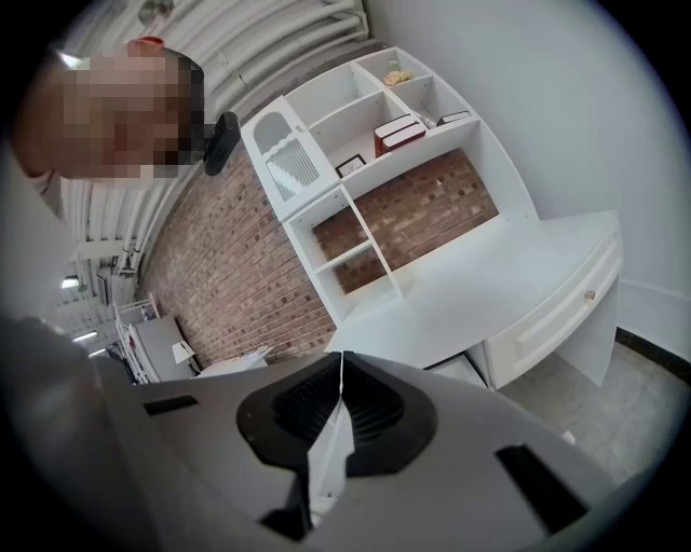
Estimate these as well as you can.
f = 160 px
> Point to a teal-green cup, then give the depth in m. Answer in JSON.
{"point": null, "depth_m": null}
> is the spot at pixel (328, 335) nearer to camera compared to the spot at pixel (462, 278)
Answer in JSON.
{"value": false}
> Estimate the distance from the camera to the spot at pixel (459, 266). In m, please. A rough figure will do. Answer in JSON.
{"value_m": 0.55}
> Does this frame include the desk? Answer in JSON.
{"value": true}
